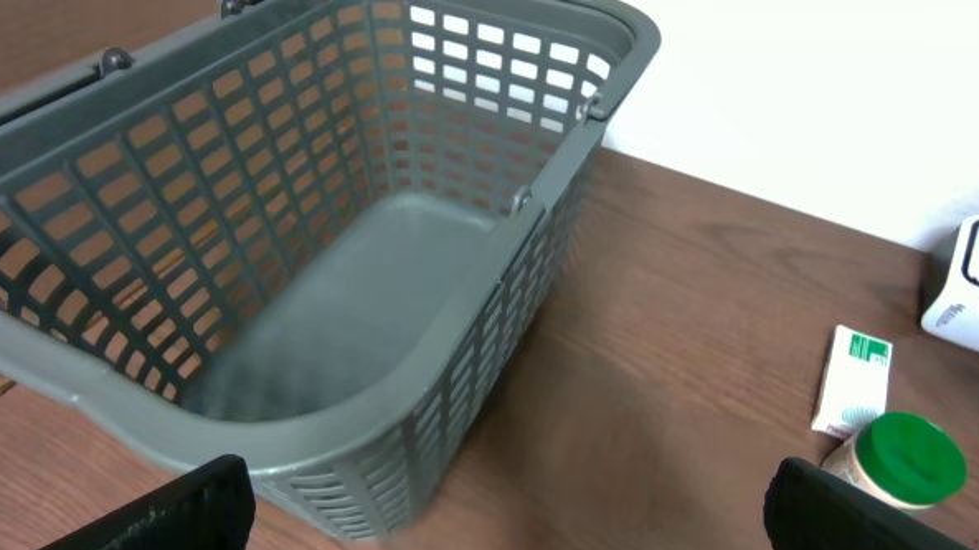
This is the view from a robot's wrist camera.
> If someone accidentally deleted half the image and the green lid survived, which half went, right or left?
left
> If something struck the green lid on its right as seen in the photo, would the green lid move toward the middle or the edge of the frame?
the middle
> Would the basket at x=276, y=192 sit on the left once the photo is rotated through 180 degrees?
no
